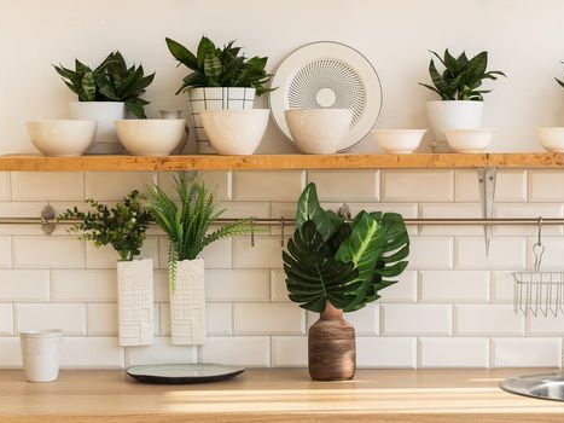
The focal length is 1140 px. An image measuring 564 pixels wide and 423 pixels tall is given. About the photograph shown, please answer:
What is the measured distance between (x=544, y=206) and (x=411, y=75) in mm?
496

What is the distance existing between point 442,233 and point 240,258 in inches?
21.3

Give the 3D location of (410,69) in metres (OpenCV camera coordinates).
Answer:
(0.34, -0.38, 3.02)

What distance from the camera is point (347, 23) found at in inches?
119

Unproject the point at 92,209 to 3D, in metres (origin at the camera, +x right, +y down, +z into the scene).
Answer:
(-0.50, 0.00, 3.06)

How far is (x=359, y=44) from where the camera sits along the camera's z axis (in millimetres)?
3019

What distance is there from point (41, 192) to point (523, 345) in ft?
4.41

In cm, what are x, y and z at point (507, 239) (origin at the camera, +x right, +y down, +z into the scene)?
(60, 8, 303)

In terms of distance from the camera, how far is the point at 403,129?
2875 mm

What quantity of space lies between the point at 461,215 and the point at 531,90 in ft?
1.25

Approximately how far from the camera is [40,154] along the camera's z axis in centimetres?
302

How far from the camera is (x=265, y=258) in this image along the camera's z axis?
120 inches

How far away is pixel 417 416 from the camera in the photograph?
2.46 metres

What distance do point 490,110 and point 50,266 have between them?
124cm

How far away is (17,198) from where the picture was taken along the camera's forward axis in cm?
307

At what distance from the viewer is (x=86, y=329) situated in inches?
121

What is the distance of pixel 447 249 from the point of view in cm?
303

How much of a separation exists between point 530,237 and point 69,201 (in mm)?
1231
